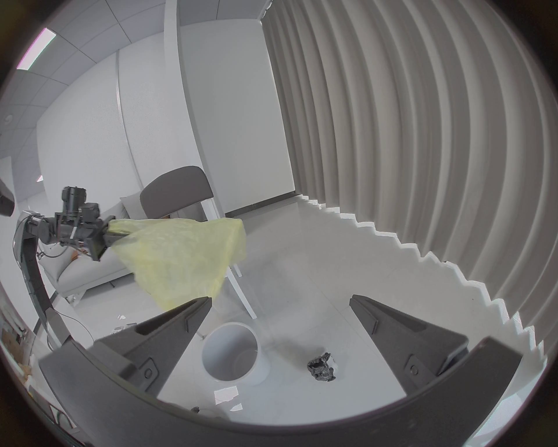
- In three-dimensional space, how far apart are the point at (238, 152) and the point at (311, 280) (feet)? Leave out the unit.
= 5.8
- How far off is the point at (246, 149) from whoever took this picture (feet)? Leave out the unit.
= 6.1
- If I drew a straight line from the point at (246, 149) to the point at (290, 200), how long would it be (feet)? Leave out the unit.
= 3.2
